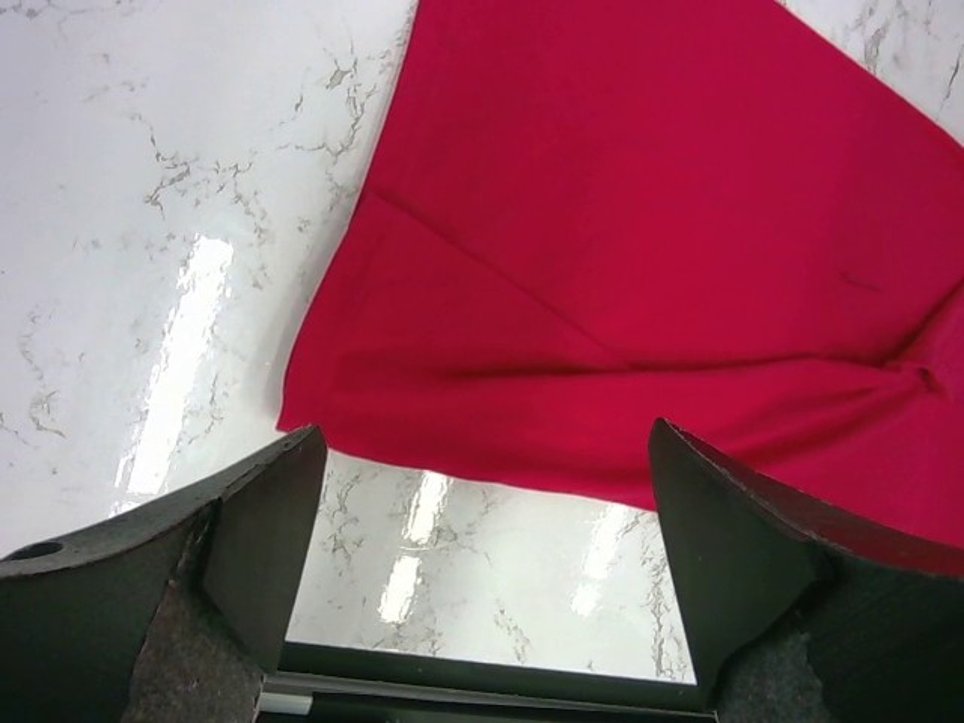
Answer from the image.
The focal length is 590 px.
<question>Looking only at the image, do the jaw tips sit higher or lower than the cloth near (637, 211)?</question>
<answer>lower</answer>
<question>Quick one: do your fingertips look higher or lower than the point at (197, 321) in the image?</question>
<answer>lower</answer>
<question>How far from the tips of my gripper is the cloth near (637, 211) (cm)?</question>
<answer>22</answer>
